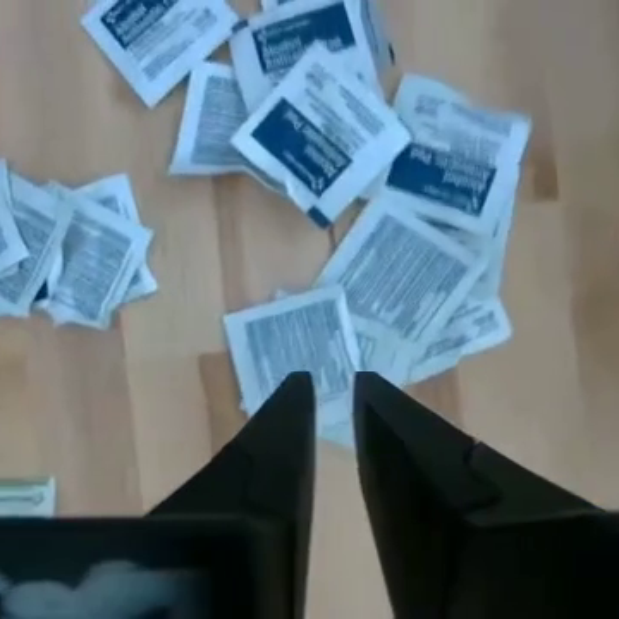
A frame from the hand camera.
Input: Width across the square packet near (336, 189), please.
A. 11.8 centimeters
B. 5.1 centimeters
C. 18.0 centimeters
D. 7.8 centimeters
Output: B
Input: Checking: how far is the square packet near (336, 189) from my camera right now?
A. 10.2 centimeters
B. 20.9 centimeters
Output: B
